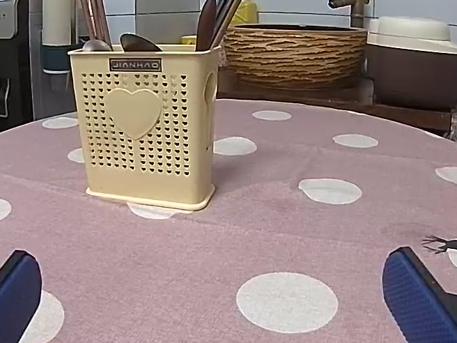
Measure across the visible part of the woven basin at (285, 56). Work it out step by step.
Actual size: about 14.8 cm
Opposite edges: (293, 88), (295, 25)
Size in pixels = sqrt((295 - 293)^2 + (88 - 25)^2) = 63 px
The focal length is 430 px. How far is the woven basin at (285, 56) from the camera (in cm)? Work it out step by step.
Distance from the camera = focal length * actual size / size in pixels = 430 * 14.8 / 63 = 101.0 cm
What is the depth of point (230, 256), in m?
0.340
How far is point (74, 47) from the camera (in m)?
0.991
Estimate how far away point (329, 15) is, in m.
1.302
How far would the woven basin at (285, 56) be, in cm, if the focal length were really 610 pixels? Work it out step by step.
Distance from the camera = focal length * actual size / size in pixels = 610 * 14.8 / 63 = 143.3 cm
